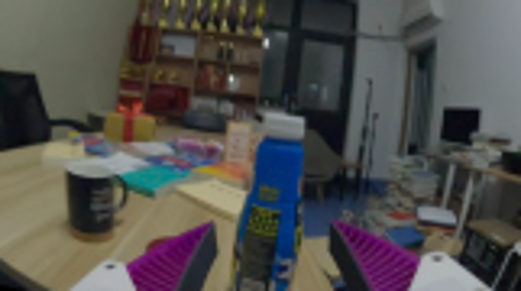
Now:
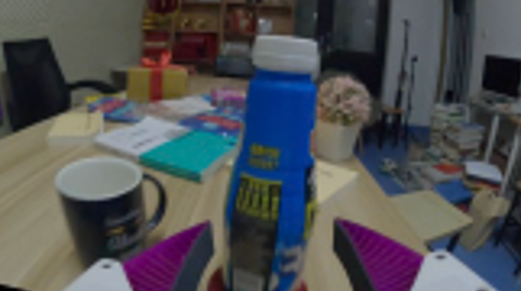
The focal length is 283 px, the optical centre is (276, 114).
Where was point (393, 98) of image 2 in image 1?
[354, 154]
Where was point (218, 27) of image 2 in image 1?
[189, 82]
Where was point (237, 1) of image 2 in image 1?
[209, 58]
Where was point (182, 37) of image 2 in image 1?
[156, 88]
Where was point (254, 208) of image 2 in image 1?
moved
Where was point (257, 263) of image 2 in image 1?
moved
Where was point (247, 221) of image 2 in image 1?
moved
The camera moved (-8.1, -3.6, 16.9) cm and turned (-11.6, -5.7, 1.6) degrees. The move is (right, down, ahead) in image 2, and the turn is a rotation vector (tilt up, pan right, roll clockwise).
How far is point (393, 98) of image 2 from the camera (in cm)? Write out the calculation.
In image 1: (354, 154)
Lens distortion: too large to triangulate
Estimated depth ≈ 389.0 cm
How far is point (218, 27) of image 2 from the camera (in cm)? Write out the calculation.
In image 1: (189, 82)
Lens distortion: small
Without the rotation = (189, 82) rotated by (11.6, 5.7, -1.6) degrees = (214, 26)
Disparity in x = 214 - 218 = -4 px, too small to triangulate
Estimated depth ≈ 357.2 cm
